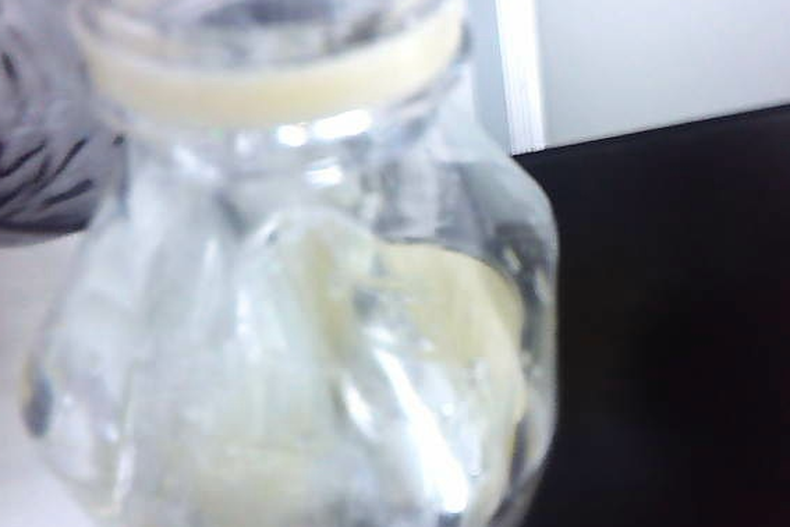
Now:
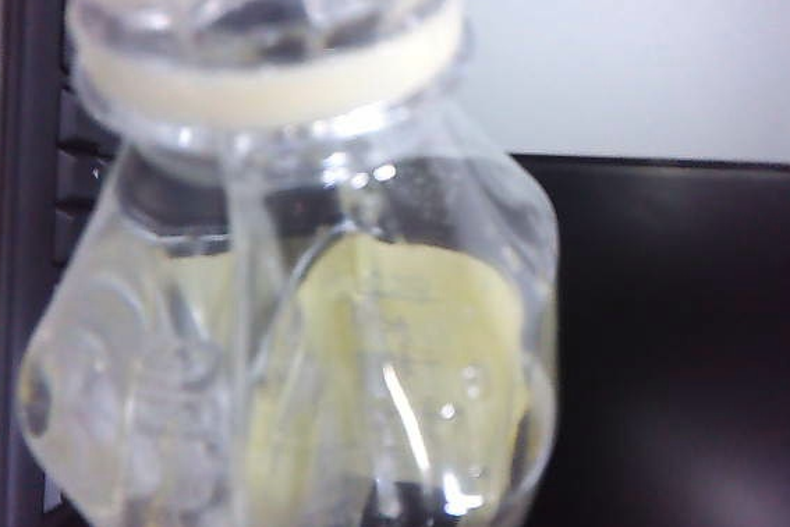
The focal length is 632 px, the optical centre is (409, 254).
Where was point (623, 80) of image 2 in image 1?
[776, 19]
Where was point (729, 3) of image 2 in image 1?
out of view
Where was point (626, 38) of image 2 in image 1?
out of view
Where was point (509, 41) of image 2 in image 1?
[643, 13]
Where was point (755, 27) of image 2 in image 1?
out of view
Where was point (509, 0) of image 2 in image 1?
out of view
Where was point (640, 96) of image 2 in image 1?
out of view
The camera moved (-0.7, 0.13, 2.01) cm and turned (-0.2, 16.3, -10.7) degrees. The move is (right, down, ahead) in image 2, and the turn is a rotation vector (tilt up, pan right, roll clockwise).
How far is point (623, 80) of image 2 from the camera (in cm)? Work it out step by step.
In image 1: (776, 19)
Lens distortion: small
With the camera's turn undone = (776, 19) rotated by (0.2, -16.3, 10.7) degrees = (597, 92)
Disparity in x = 597 - 623 = -26 px
Pixels from centre = 597 - 409 = 188 px
Depth = (focal length * move right - pixels from centre * move ahead) / disparity = (632 * (-0.7) - 188 * 2.01) / (-26) = (-442.4 - 377.88) / (-26) = -820.28 / (-26) = 31.5 cm
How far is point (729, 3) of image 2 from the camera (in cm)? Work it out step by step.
In image 1: out of view, so can't triangulate
Depth ~ 30.9 cm
